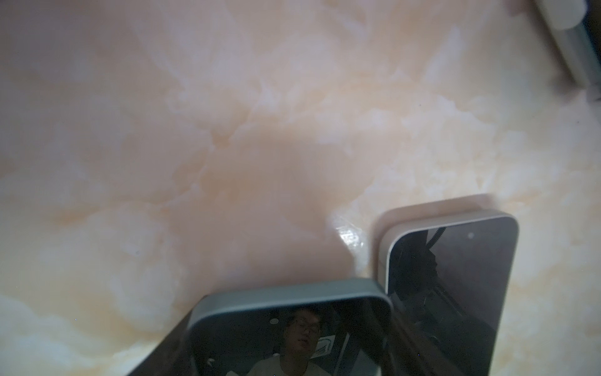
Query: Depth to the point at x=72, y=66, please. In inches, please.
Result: Roughly 2.8 in.
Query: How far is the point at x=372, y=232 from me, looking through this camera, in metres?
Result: I'd estimate 0.103 m.
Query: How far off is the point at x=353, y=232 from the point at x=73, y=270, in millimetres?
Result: Roughly 119 mm in a straight line.
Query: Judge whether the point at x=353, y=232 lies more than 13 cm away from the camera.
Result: No.
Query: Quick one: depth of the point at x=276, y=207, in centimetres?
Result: Roughly 9.2 cm from the viewpoint.
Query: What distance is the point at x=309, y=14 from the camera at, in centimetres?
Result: It's about 7.8 cm away.
